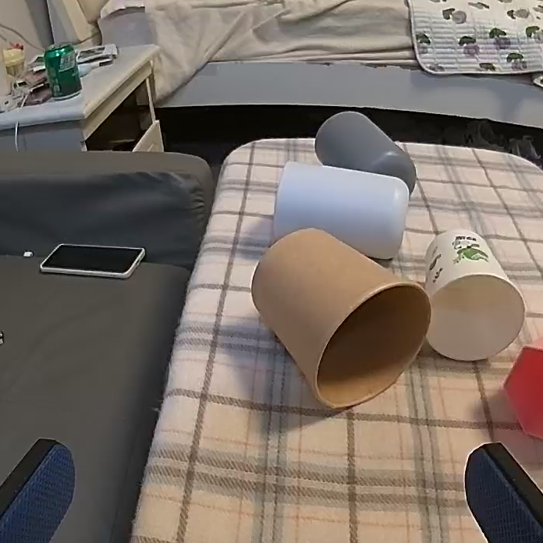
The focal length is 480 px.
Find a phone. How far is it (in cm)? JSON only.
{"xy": [71, 259], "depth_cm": 71.6}
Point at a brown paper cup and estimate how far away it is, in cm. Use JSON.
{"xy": [331, 315], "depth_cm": 24.7}
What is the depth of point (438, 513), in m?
0.239
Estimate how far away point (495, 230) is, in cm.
42.5
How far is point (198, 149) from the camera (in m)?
1.512
